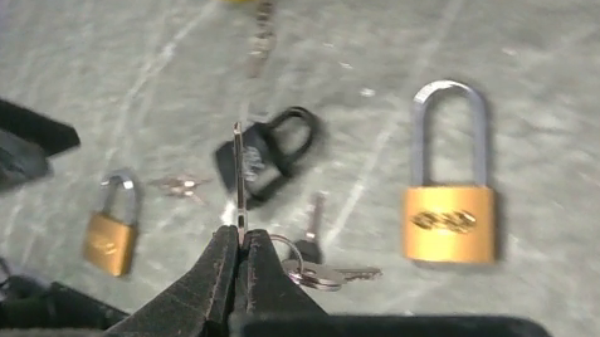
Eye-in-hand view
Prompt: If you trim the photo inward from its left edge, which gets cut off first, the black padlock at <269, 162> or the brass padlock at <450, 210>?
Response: the black padlock

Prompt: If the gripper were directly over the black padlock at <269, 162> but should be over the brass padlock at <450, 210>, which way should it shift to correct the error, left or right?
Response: right

